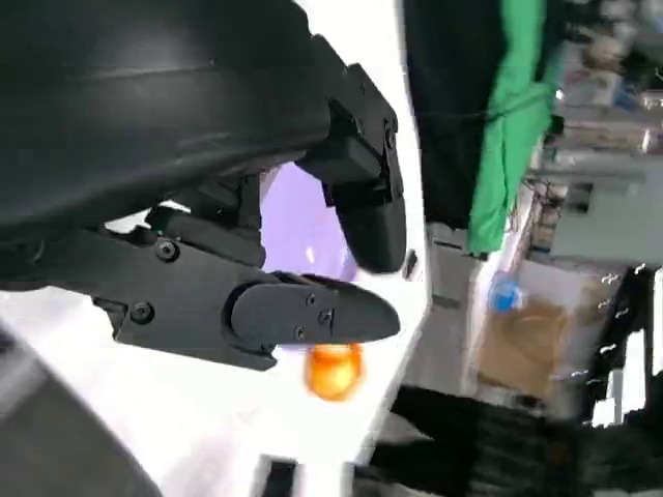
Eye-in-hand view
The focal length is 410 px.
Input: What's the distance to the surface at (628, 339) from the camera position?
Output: Roughly 461.8 centimetres.
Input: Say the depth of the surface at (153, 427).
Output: Somewhere near 28.4 centimetres.
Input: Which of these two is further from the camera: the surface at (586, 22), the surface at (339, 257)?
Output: The surface at (586, 22) sits farther back.
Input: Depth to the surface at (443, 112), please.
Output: About 76.5 centimetres from the camera.
